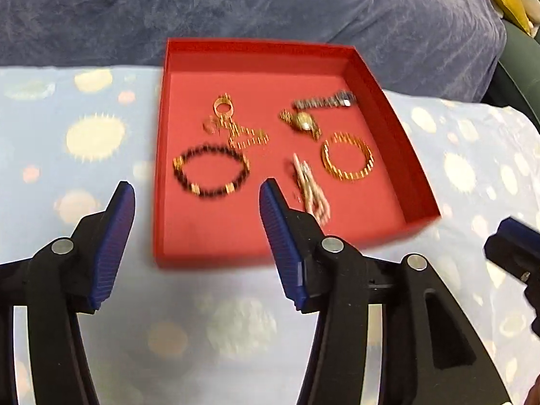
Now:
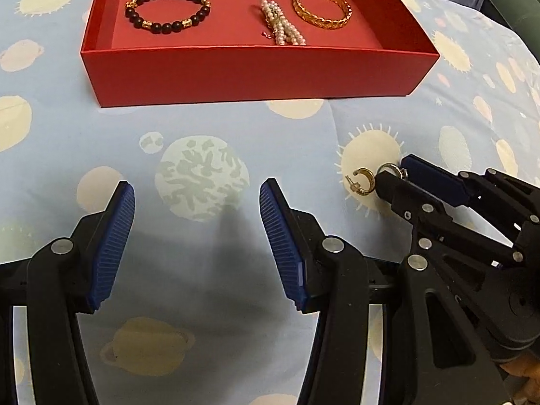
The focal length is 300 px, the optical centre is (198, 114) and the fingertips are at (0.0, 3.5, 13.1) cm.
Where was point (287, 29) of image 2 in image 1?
[316, 195]
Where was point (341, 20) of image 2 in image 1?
[363, 170]
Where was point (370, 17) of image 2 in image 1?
[388, 159]
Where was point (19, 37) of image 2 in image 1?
[72, 185]
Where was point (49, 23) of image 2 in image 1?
[101, 173]
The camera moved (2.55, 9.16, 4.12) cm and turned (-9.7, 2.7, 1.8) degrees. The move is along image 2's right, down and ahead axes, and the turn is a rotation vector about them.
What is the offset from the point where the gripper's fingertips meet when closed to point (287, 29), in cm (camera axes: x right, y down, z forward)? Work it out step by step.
Match in image 1: (316, 195)
Lens distortion: too large to triangulate
Estimated depth ≈ 21.9 cm
Right of the camera ≈ 6.9 cm
Down from the camera ≈ -6.6 cm
Offset = (right, down, depth) − fingertips = (6.9, -6.6, 21.9) − (0.0, 3.5, 13.1) = (6.9, -10.1, 8.8) cm
Is that point where the fingertips would close? no
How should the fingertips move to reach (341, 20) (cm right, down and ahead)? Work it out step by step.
Match in image 1: (363, 170)
Lens distortion: too large to triangulate
Estimated depth ≈ 23.6 cm
Right of the camera ≈ 12.8 cm
Down from the camera ≈ -8.4 cm
Offset = (right, down, depth) − fingertips = (12.8, -8.4, 23.6) − (0.0, 3.5, 13.1) = (12.8, -11.9, 10.5) cm
Is that point where the fingertips would close? no
